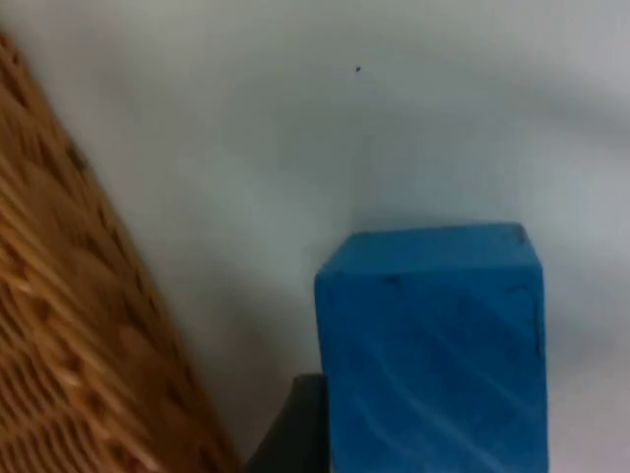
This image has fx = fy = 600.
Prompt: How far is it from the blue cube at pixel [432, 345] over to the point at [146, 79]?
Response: That's roughly 11.7 cm.

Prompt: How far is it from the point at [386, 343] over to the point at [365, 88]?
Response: That's roughly 7.4 cm.

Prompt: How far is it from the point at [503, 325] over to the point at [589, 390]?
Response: That's roughly 6.2 cm.

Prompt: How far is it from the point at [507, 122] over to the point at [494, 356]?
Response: That's roughly 6.6 cm.

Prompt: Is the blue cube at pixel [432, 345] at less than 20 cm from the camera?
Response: Yes

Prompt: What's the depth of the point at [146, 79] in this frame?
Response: Depth: 18.2 cm.

